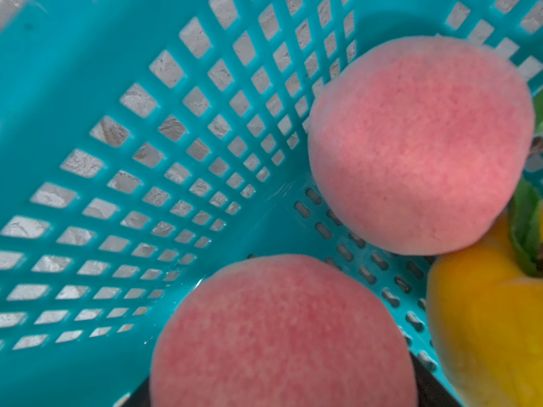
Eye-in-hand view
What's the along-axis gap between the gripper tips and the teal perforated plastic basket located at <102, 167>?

0.010 meters

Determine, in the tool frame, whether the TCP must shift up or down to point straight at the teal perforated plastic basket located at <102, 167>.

up

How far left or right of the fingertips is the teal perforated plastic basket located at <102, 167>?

left by 0.051 meters

